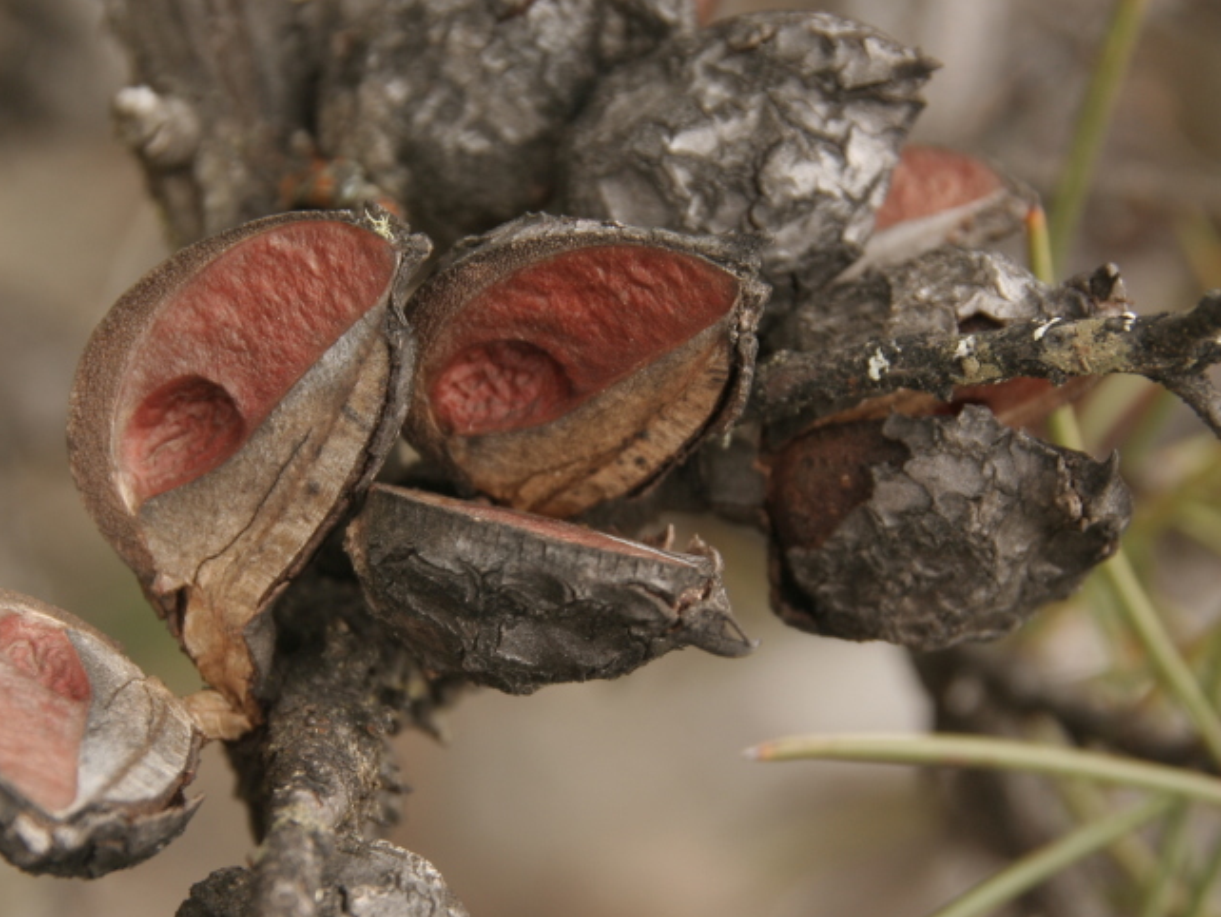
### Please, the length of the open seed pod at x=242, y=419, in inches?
1.3 inches

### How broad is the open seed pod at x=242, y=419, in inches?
0.7 inches

